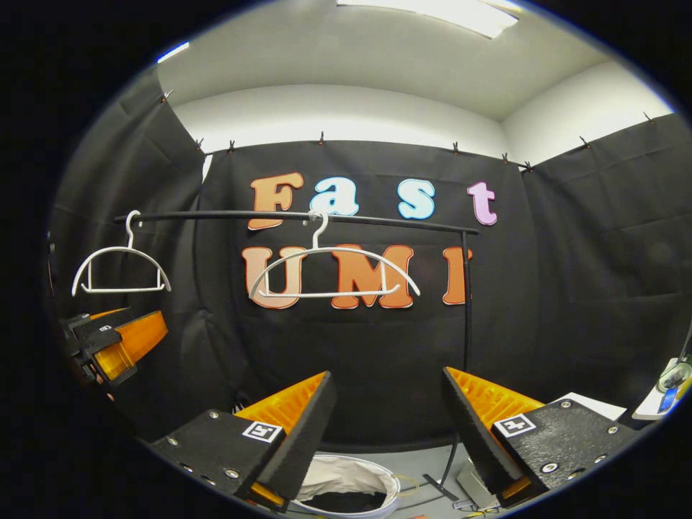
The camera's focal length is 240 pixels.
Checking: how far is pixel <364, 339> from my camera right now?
1007 mm
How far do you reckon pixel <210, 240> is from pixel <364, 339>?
943 mm
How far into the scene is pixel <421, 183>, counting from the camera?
1151 mm
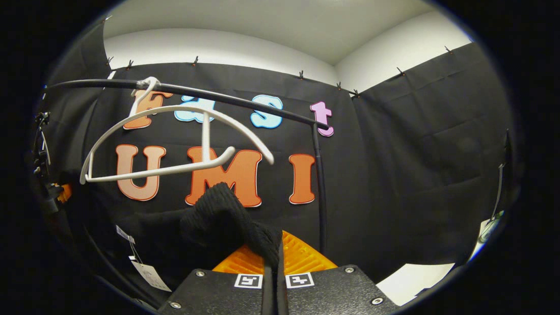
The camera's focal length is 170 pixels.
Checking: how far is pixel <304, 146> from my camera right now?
978 mm
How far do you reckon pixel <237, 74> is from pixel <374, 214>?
1513 mm
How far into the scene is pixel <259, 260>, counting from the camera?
94 mm
